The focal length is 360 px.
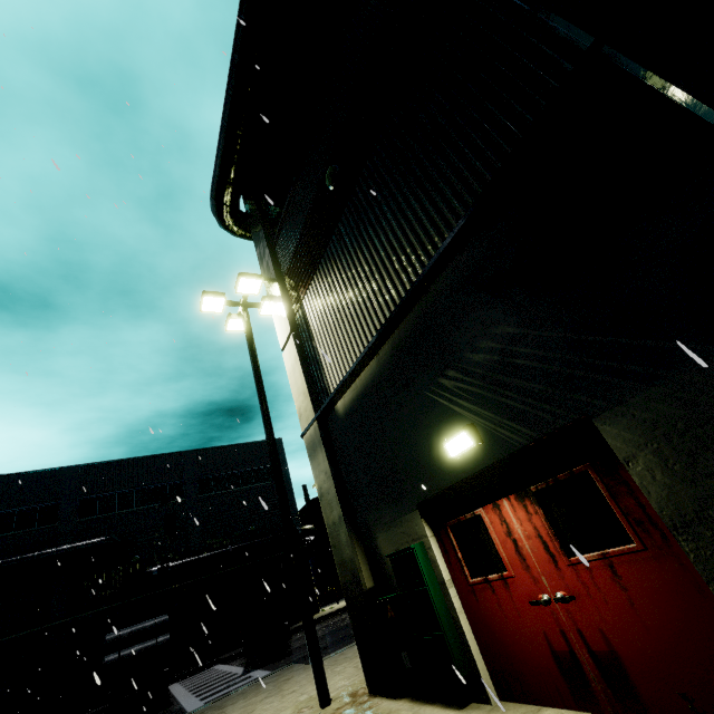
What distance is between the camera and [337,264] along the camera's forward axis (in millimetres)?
7535

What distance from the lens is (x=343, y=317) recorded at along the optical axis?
7.35 meters

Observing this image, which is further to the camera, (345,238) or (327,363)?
(327,363)

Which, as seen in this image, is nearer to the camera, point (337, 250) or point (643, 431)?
point (643, 431)

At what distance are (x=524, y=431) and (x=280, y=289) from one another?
771cm

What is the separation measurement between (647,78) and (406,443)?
15.7 ft

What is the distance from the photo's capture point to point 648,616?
3082 mm

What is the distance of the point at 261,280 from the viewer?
10.6 metres

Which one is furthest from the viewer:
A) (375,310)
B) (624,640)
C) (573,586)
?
(375,310)

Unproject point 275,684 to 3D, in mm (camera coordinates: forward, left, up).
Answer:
(9711, 2230, -8907)

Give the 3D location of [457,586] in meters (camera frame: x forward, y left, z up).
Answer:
(4.92, -1.39, -3.16)

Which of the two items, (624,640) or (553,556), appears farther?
(553,556)

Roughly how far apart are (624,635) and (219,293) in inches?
425

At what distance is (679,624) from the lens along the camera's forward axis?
290 cm

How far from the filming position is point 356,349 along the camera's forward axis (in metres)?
6.91

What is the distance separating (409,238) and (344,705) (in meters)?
7.98

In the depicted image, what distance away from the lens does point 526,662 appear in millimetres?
4062

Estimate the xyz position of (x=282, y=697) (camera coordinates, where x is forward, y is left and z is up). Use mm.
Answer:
(8109, 1685, -7742)

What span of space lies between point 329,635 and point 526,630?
16577mm

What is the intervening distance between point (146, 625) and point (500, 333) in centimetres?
1970

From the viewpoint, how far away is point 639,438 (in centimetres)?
303

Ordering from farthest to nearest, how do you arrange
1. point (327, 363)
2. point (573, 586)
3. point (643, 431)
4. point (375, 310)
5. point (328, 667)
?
point (328, 667) → point (327, 363) → point (375, 310) → point (573, 586) → point (643, 431)

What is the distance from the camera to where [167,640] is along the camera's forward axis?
15.2 metres
